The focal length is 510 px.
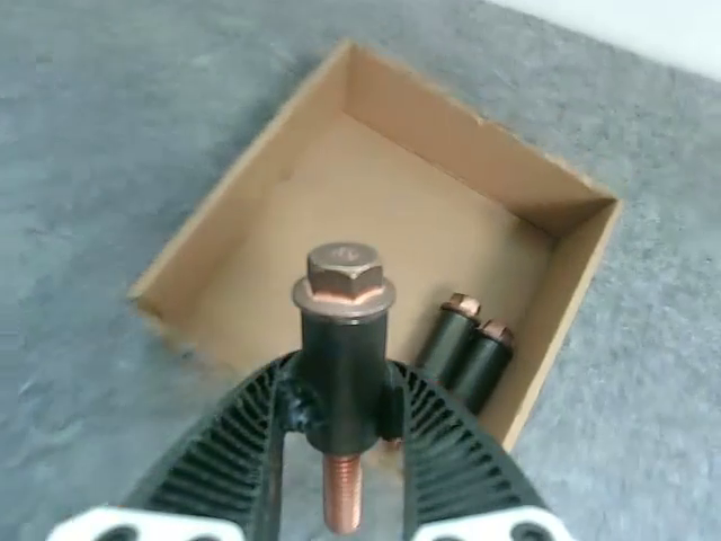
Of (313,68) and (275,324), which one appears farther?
(313,68)

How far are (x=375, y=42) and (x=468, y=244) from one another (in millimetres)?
139

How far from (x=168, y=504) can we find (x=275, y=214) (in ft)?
0.631

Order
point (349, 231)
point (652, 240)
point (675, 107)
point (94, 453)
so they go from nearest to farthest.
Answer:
point (94, 453) < point (349, 231) < point (652, 240) < point (675, 107)

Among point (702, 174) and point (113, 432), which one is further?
point (702, 174)

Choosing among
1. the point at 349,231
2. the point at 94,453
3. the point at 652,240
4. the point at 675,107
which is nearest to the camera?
the point at 94,453

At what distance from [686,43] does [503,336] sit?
0.775 ft

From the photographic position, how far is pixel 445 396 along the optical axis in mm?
107

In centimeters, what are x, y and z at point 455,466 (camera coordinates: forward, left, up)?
(8.8, -1.4, -3.4)

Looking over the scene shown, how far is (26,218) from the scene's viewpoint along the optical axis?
0.244 m

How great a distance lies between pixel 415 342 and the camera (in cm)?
24.7

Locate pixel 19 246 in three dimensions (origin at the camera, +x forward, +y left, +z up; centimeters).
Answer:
(23.9, 16.6, 1.2)

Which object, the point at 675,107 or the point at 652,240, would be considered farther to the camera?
the point at 675,107

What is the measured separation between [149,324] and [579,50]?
30.1cm

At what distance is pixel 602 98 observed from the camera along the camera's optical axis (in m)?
0.315

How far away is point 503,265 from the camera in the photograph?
0.266 metres

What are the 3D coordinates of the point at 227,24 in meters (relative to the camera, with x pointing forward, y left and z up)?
(0.299, 0.086, 0.144)

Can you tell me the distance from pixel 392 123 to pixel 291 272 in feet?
0.315

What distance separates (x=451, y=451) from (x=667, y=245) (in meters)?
0.249

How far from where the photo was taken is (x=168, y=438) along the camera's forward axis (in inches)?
8.68

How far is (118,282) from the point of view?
0.240 metres

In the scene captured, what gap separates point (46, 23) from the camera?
0.283m

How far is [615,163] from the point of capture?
0.984 feet
